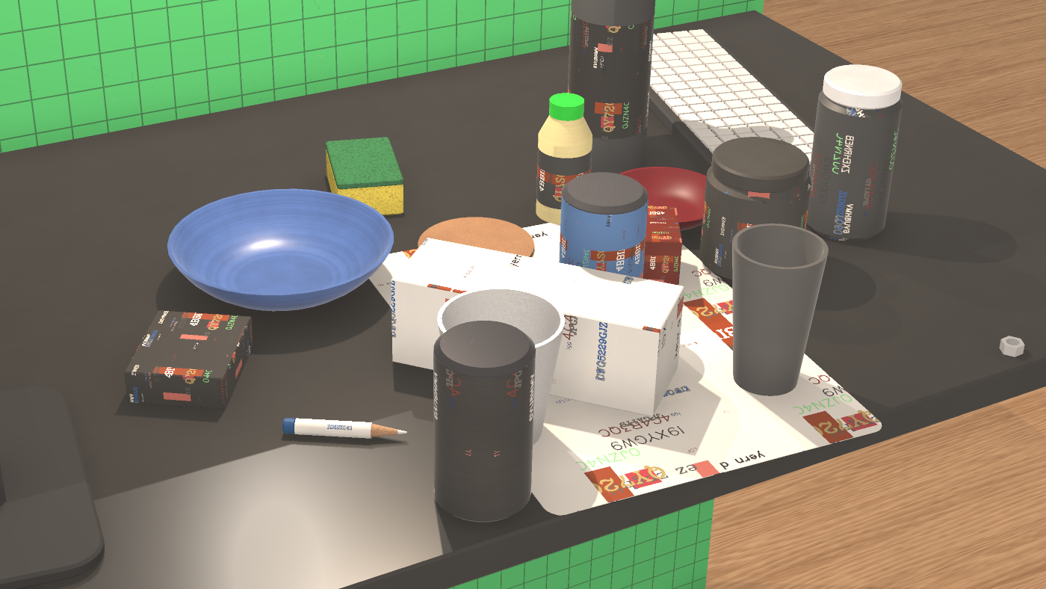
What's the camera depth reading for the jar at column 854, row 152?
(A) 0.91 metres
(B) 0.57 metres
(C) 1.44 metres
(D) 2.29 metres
(C)
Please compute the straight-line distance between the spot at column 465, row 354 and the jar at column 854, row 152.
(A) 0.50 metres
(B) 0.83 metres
(A)
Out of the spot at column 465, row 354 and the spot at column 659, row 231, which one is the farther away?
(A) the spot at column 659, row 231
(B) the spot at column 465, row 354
(A)
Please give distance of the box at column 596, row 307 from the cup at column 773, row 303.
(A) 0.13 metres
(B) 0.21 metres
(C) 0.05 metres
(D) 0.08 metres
(A)
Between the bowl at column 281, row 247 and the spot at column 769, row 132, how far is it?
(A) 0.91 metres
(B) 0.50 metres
(B)
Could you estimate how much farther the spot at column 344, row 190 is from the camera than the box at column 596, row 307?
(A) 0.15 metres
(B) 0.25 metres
(B)
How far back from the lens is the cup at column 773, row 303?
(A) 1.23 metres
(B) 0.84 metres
(A)
